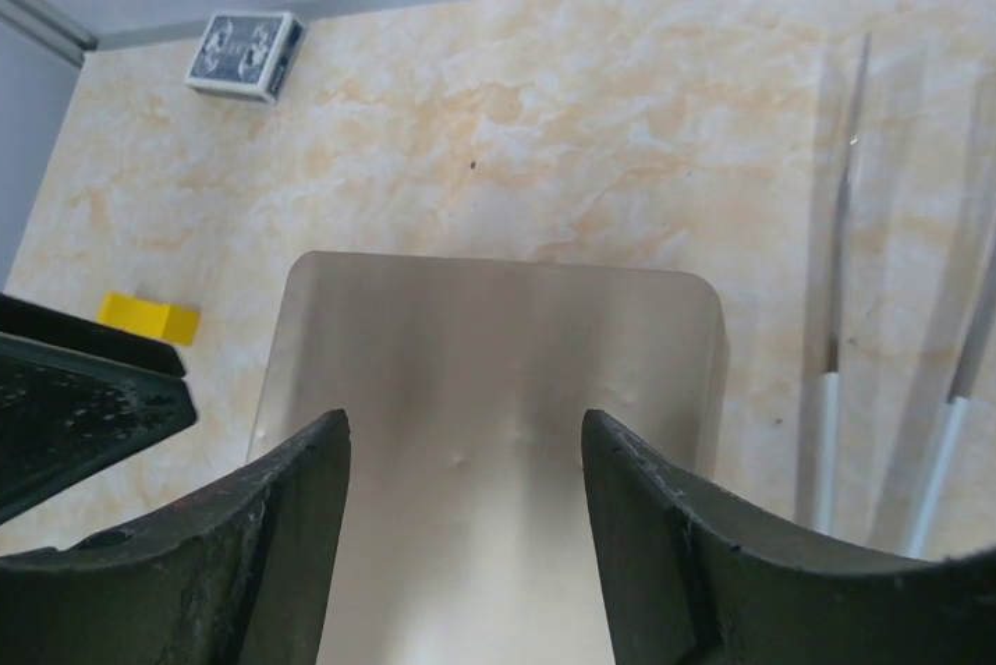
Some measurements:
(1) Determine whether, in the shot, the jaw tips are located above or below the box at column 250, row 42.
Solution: below
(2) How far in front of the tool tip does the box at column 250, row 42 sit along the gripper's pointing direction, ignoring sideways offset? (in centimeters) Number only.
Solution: 37.9
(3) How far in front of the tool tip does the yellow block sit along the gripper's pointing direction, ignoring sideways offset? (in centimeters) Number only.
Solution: 19.6
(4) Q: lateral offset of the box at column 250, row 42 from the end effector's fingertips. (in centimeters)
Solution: left by 16.9
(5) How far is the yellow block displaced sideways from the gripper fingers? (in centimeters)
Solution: left by 21.8
